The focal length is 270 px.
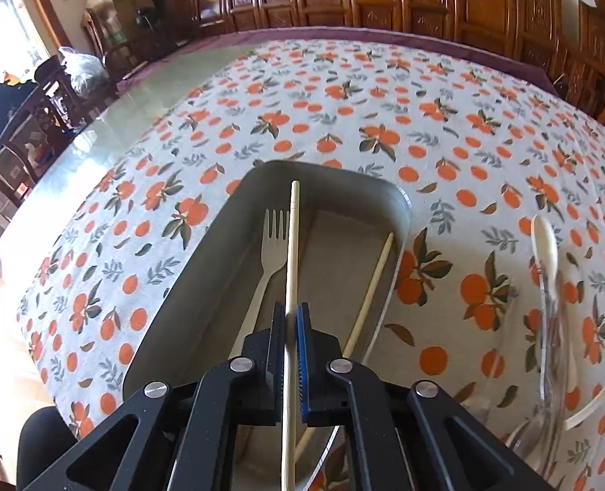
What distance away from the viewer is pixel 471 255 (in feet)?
0.635

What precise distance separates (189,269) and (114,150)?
392 mm

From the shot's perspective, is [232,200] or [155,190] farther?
[155,190]

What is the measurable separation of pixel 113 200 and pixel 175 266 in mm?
181

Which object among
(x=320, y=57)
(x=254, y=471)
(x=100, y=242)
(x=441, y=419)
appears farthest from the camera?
(x=320, y=57)

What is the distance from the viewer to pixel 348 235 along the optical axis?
21.7cm

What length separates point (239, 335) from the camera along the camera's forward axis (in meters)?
0.185

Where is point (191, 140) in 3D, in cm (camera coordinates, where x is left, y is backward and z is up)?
(15.5, -34.1, 14.8)

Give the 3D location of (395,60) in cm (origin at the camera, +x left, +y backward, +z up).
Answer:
(-17.7, -40.3, 34.1)

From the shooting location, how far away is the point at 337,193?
205mm

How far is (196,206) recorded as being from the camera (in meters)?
0.267

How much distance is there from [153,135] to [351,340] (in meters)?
0.422

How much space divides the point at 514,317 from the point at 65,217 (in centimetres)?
57.7

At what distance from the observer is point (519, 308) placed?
0.532 ft

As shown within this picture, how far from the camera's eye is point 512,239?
0.633 ft

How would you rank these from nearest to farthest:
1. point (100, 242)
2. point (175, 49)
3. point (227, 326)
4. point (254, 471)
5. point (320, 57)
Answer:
1. point (254, 471)
2. point (227, 326)
3. point (100, 242)
4. point (320, 57)
5. point (175, 49)

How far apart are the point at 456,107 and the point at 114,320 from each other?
48.2cm

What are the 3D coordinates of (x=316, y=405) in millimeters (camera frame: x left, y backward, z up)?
(-4, -68, -45)

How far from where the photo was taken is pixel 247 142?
1.023 feet

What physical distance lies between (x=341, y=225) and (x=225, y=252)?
9.4 centimetres

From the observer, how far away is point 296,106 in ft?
1.119

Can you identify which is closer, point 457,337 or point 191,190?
point 457,337

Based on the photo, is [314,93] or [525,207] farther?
[314,93]
